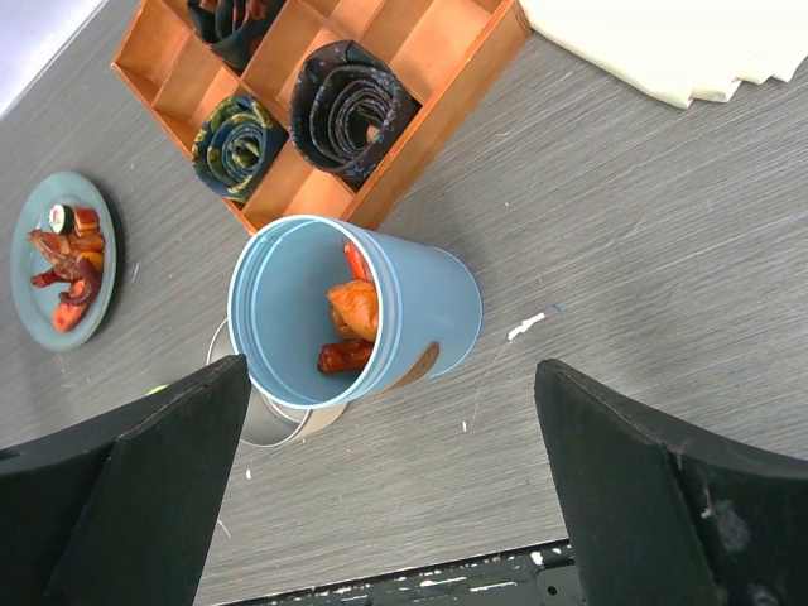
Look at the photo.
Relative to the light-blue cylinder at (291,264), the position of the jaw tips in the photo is lower.
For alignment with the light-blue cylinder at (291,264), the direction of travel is left.
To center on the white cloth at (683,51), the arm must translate right.
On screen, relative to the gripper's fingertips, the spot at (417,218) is higher.
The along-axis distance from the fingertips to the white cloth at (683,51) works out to 9.2 inches.
